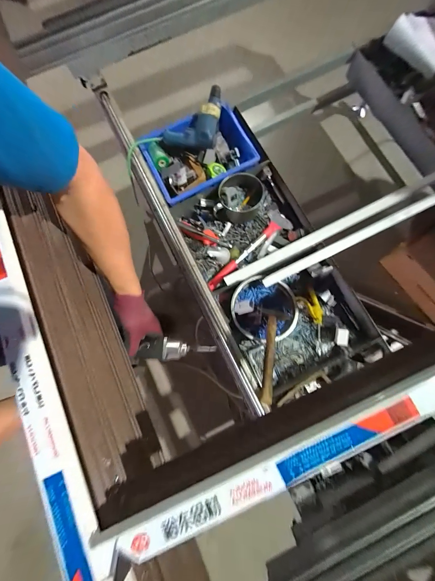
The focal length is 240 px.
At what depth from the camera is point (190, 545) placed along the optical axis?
37.7cm

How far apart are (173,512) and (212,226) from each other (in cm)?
77.8

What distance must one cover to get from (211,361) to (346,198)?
117.5cm

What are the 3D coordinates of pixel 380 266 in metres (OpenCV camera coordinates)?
(0.859, -0.124, 1.277)

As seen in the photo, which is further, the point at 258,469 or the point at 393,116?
the point at 393,116

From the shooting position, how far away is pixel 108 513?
272 mm

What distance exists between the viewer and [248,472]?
0.245 metres

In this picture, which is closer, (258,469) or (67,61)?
(258,469)

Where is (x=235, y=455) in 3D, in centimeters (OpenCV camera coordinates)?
(2.1, 18.6, 27.3)

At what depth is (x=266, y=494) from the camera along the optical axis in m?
0.239

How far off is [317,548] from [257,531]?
94.1 centimetres

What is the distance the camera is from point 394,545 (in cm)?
40.6

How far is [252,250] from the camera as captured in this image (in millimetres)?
831

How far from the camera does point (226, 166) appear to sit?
855 millimetres

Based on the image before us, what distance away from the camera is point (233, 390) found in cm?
112.7

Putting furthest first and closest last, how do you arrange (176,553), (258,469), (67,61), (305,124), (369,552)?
(305,124) > (67,61) > (369,552) > (176,553) > (258,469)

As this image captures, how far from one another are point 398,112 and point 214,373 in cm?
133.8

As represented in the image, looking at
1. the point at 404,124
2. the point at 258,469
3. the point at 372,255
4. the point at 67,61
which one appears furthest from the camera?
the point at 372,255

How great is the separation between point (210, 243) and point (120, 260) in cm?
44.2

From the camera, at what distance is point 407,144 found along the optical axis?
955 millimetres

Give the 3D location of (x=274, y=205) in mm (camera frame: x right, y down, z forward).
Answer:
(209, -312, 892)

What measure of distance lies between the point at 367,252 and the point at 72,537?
142.4 centimetres
